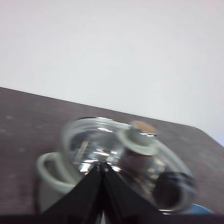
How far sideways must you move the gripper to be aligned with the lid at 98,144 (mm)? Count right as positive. -7
